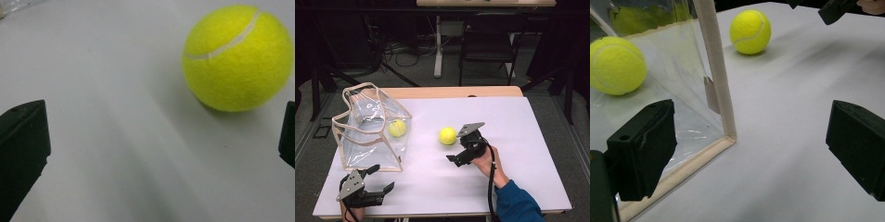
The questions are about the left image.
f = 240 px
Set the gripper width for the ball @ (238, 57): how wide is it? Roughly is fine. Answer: 6 cm.
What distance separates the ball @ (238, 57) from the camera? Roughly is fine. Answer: 12 cm.
